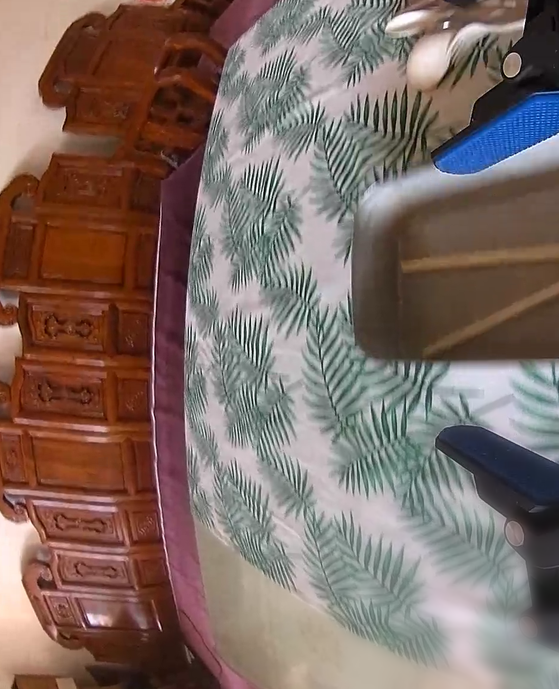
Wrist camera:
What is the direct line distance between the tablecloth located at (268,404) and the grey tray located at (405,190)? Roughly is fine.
roughly 28 centimeters
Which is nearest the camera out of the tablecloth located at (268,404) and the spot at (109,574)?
the tablecloth located at (268,404)
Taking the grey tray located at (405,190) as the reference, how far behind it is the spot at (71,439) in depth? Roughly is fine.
roughly 86 centimeters
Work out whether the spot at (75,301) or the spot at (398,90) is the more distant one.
the spot at (75,301)
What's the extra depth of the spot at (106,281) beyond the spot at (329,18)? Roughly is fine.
roughly 77 centimeters
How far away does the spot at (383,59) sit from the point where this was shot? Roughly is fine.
roughly 28 centimeters
